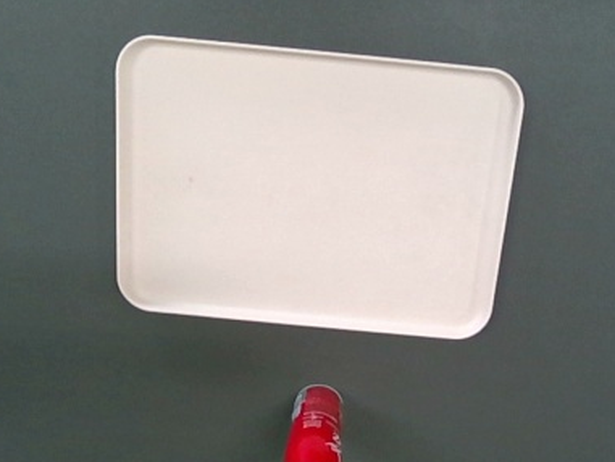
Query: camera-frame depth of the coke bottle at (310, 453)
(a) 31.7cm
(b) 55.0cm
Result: b
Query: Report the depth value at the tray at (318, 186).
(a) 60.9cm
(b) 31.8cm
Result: a
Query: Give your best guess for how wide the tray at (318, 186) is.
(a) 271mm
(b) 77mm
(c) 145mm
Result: a
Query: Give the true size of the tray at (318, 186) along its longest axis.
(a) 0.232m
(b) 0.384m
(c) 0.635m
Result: b
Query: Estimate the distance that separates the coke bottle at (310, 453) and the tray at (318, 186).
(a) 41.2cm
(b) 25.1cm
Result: b
